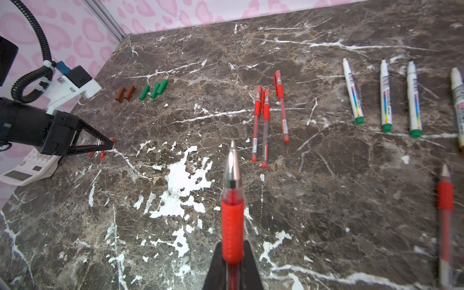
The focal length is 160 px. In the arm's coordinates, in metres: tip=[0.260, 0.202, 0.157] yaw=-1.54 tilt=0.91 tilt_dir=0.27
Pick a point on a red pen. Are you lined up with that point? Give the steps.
Red pen: at (278, 81)
Spot straight below the gripper: (261, 227)
Gap right in the picture ≈ 0.051 m
Gap up in the picture ≈ 0.242 m
Picture right, in the arm's axes = (cos(yaw), sin(yaw)) = (cos(-1.54), sin(-1.54)) = (0.031, -1.000)
Picture up, in the arm's axes = (-sin(yaw), cos(yaw)) = (1.000, 0.031)
Move = gap right * picture right + gap up * picture up = 0.051 * (0.031, -1.000) + 0.242 * (1.000, 0.031) = (0.244, -0.043) m
Goal = tip + move = (0.260, 0.202) + (0.244, -0.043) = (0.504, 0.159) m
Distance to move = sqrt(0.244^2 + (-0.043)^2) = 0.248 m
Lined up (within 0.02 m)? 0.248 >= 0.02, so no
